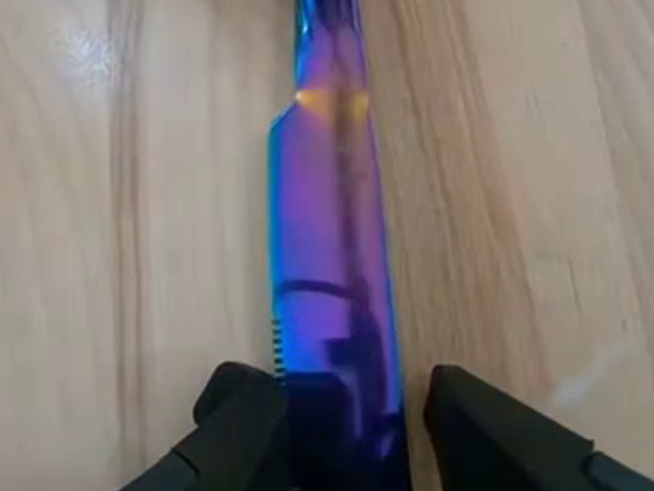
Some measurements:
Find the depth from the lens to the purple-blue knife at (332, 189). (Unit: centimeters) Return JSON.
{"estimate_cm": 10.0}
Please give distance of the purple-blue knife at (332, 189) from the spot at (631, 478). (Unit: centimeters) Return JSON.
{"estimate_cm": 5.6}
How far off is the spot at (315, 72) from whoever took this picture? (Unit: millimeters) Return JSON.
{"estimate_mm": 105}
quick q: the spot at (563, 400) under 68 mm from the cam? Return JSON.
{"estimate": false}
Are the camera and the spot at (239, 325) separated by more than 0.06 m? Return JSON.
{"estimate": true}
